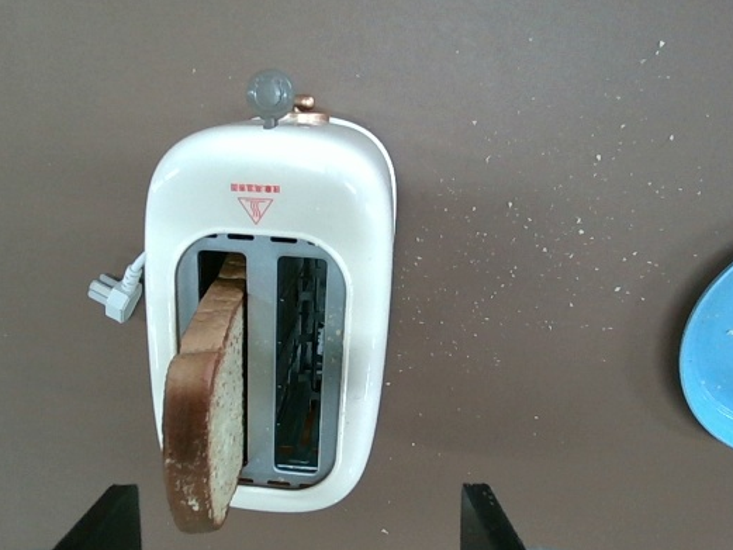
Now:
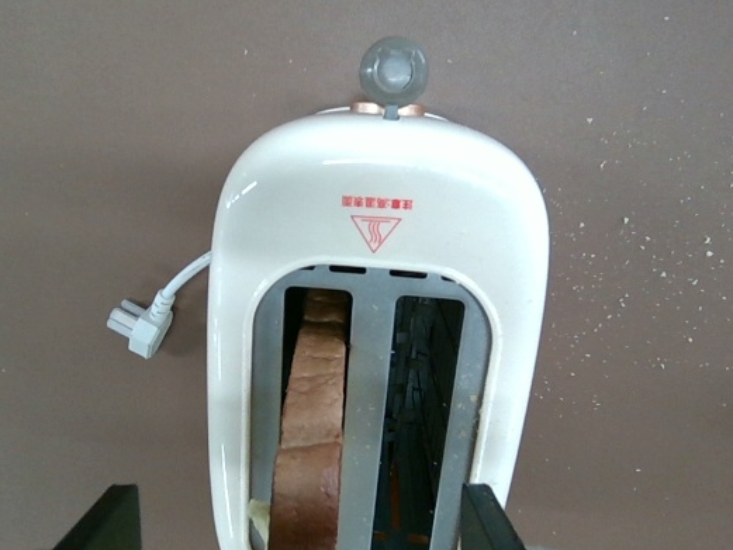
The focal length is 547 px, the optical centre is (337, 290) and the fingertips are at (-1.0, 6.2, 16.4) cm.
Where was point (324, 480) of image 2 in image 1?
[202, 371]
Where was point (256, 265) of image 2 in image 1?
[174, 234]
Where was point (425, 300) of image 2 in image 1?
[301, 260]
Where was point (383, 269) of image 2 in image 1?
[265, 236]
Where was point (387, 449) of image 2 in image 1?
[302, 387]
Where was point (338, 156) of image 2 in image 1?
[226, 156]
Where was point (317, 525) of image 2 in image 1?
[194, 399]
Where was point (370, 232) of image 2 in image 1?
[252, 209]
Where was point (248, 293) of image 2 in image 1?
[169, 254]
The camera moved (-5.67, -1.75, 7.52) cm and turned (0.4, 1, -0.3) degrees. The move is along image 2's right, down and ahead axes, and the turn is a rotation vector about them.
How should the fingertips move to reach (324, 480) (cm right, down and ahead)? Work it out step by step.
In image 1: (202, 371)
Lens distortion: small
With the camera's turn undone = (202, 371) rotated by (-0.4, -1, 0.3) degrees = (191, 375)
Shift in x = 191 - 324 = -133 px
Pixels from centre = 191 - 337 = -146 px
Depth = (focal length × move right - pixels from centre × move ahead) / shift = (547 × (-5.67) - (-146) × 7.52) / (-133) = (-3101.49 - (-1097.92)) / (-133) = -2003.57 / (-133) = 15.1 cm
Right of the camera = (x - centre x) × depth / focal length = (324 - 337) × 15.1 / 547 = -0.4 cm
Down from the camera = (y - centre y) × depth / focal length = (480 - 290) × 15.1 / 547 = 5.2 cm
Offset = (right, down, depth) - fingertips = (-0.4, 5.2, 15.1) - (-1.0, 6.2, 16.4) = (0.6, -1.0, -1.3) cm
Between the fingers? maybe
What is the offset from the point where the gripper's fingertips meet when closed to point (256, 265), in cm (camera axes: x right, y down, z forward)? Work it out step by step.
In image 1: (174, 234)
Lens distortion: small
With the camera's turn undone = (174, 234) rotated by (-0.4, -1, 0.3) degrees = (164, 237)
Shift in x = 164 - 256 = -92 px
Pixels from centre = 164 - 337 = -173 px
Depth = (focal length × move right - pixels from centre × move ahead) / shift = (547 × (-5.67) - (-173) × 7.52) / (-92) = (-3101.49 - (-1300.96)) / (-92) = -1800.53 / (-92) = 19.6 cm
Right of the camera = (x - centre x) × depth / focal length = (256 - 337) × 19.6 / 547 = -2.9 cm
Down from the camera = (y - centre y) × depth / focal length = (265 - 290) × 19.6 / 547 = -0.9 cm
Offset = (right, down, depth) - fingertips = (-2.9, -0.9, 19.6) - (-1.0, 6.2, 16.4) = (-1.9, -7.1, 3.2) cm
Between the fingers? no
